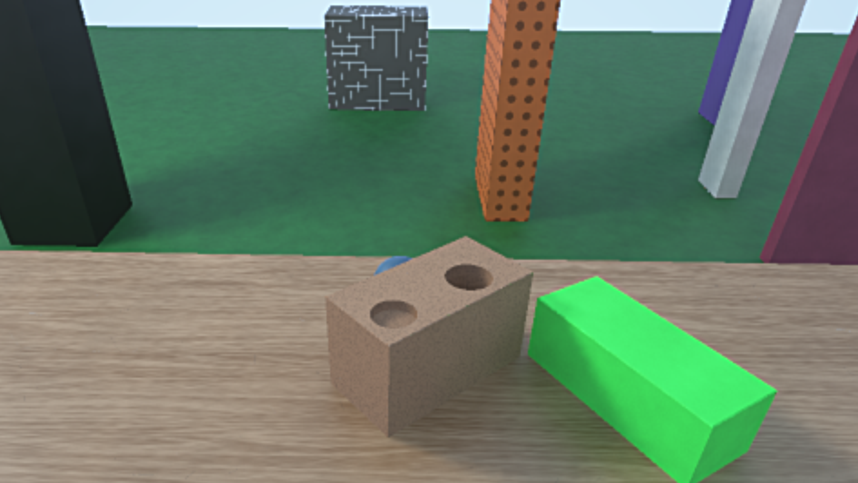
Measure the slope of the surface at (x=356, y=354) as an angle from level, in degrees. Approx. 90°
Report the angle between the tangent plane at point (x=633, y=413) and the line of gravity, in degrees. Approx. 0°
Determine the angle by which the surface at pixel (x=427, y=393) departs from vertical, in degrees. Approx. 0°
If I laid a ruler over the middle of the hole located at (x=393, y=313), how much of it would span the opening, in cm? Approx. 2.8 centimetres
